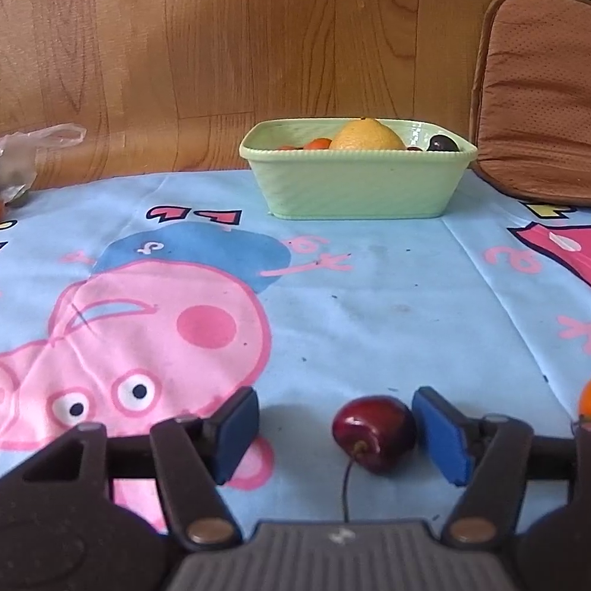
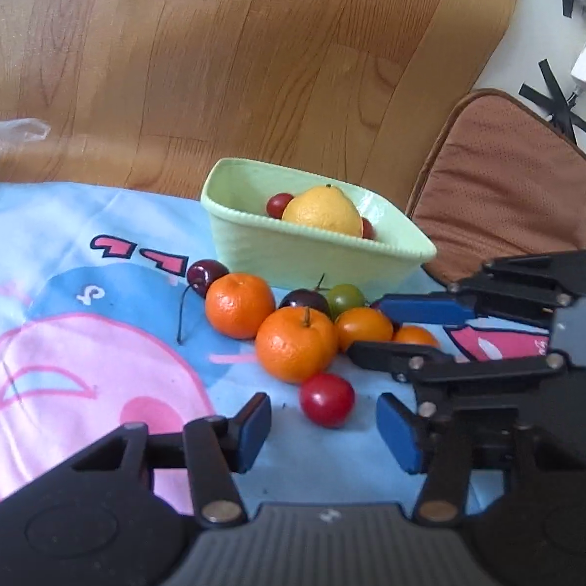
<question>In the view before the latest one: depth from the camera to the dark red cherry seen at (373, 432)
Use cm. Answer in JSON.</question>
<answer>{"answer_cm": 13.1}</answer>
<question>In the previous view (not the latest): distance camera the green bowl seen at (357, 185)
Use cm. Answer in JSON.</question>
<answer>{"answer_cm": 28.8}</answer>
